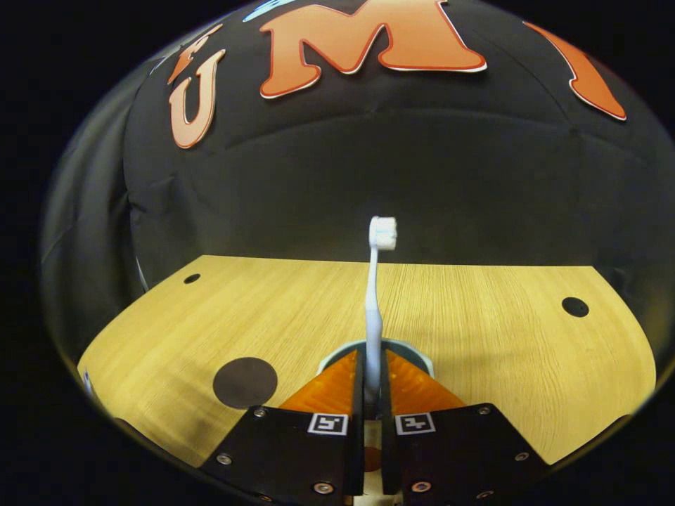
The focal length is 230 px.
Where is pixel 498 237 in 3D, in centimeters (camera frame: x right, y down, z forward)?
(25.7, -3.1, 29.4)

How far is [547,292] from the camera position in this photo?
0.22 meters

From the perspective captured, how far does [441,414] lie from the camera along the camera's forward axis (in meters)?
0.06

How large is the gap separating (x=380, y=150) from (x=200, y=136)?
43.1 cm

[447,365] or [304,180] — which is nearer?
[447,365]

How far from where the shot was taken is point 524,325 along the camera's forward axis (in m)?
0.19

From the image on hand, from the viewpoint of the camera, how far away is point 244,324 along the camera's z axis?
32.1 cm

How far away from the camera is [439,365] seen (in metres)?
0.19

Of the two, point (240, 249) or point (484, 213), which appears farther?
point (240, 249)

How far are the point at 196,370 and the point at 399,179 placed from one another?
439mm

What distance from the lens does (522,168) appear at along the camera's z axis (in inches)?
8.55

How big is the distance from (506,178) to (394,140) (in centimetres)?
17.5

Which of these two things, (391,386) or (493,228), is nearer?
(391,386)

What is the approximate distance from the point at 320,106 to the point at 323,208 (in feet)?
0.67

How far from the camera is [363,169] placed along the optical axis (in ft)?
1.06

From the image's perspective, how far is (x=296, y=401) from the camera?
79mm

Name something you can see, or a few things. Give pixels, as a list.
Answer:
- white toothbrush (373,323)

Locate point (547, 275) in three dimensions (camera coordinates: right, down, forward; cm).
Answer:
(34.7, 4.0, 25.1)
